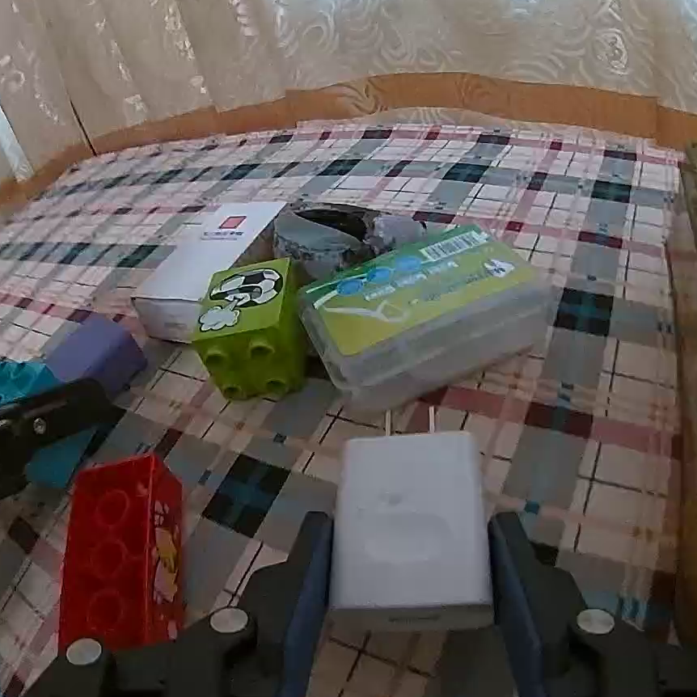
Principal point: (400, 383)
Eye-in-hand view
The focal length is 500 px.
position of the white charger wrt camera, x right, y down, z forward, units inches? 0.0, 1.4, 4.1
